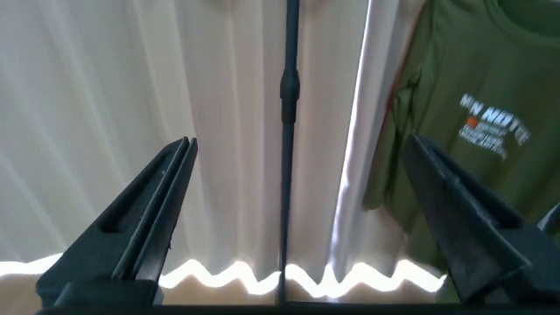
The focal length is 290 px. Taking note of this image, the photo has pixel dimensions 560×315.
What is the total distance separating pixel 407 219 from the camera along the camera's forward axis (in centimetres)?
67.7

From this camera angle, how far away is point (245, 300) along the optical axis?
937mm

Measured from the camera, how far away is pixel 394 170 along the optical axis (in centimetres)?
64.8

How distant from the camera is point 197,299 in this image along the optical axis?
93.7 centimetres

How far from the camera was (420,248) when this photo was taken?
2.247 feet
